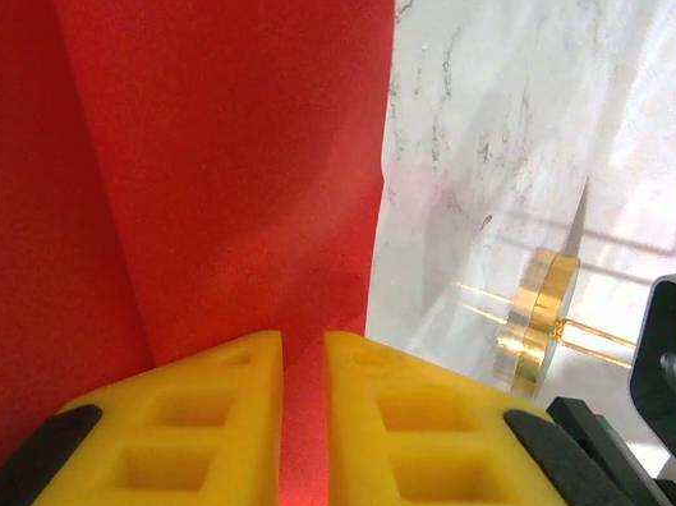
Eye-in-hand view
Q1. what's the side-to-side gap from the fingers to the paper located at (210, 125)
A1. left by 0.6in

